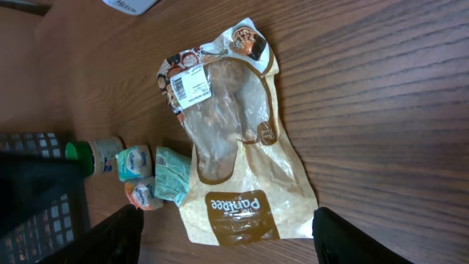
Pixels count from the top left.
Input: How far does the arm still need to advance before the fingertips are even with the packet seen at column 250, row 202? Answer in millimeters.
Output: 107 mm
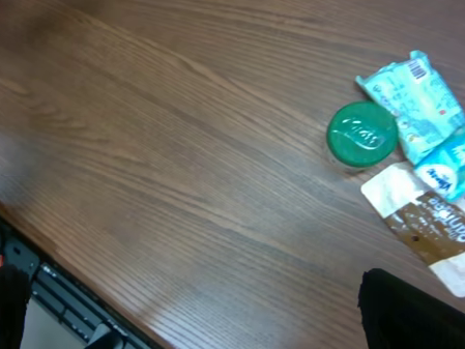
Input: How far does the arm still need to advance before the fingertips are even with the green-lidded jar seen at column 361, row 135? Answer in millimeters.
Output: 242 mm
